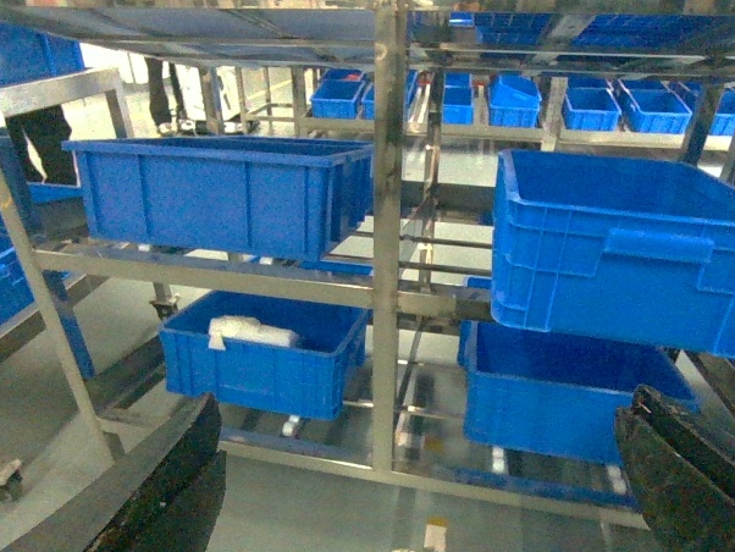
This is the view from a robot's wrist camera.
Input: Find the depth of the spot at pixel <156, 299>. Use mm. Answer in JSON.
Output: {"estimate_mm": 1803}
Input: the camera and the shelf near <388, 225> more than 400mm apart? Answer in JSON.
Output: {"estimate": true}
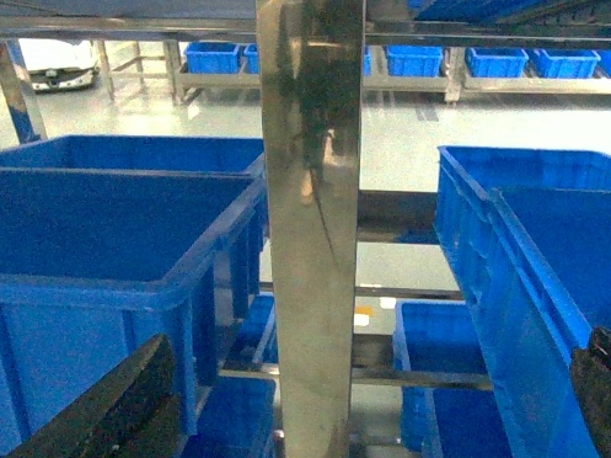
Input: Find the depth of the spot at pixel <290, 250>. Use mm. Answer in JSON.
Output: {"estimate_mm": 213}
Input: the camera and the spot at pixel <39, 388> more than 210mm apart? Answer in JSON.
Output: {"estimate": true}
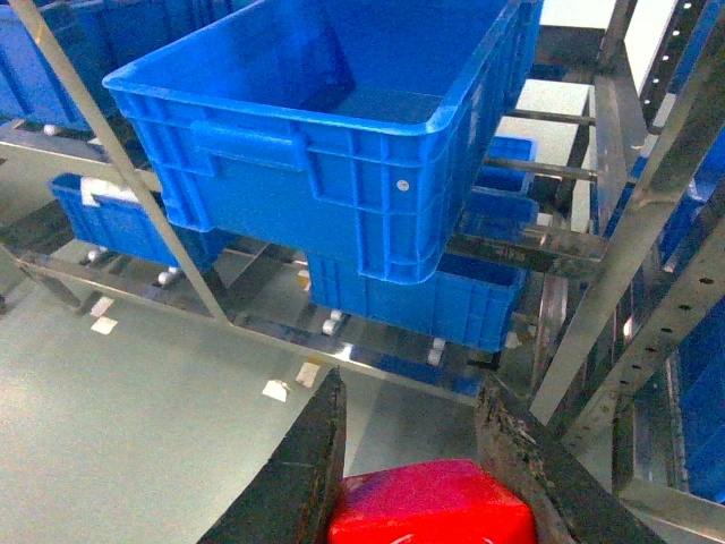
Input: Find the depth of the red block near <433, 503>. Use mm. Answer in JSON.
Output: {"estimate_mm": 71}
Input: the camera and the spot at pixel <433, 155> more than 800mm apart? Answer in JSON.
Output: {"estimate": false}
